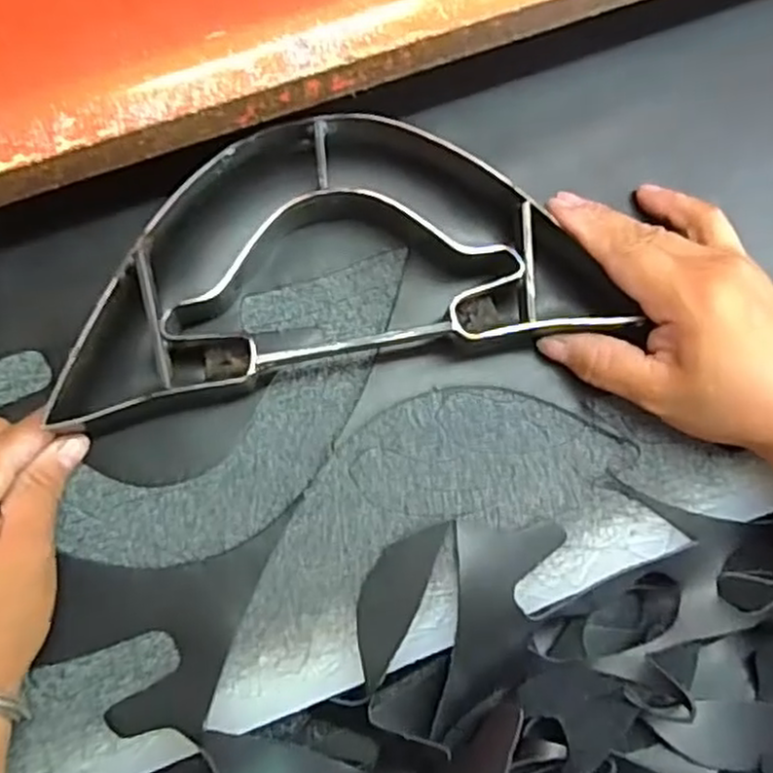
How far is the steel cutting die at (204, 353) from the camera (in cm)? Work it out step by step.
Edge pixels: (45, 421), (639, 311)
Real span ≈ 28.1 cm
Apparent span = sqrt((639 - 45)^2 + (421 - 311)^2) = 604 px
Focal length ≈ 740 px
Distance = focal length * real span / apparent span = 740 * 28.1 / 604 = 34.4 cm
